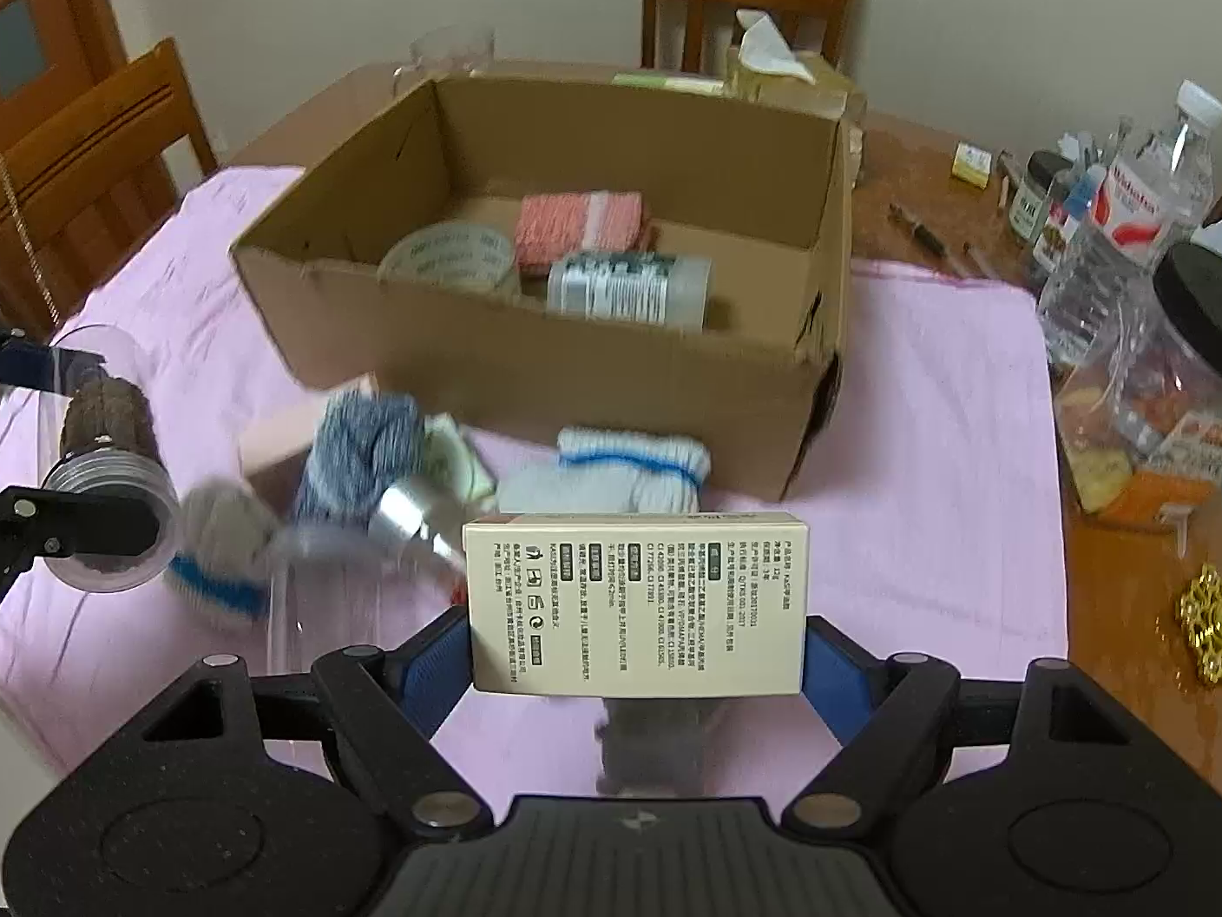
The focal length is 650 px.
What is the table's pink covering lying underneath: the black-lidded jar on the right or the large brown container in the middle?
The pink covering is under the large brown container in the middle.
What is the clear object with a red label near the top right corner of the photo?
A plastic bottle
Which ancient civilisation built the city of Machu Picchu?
The Inca civilisation built Machu Picchu.
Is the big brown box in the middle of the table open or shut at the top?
It is open at the top.
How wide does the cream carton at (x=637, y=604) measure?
About 0.038 meters.
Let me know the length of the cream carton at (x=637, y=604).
About 0.069 meters.
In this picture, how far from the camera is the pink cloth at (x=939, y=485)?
About 0.316 meters.
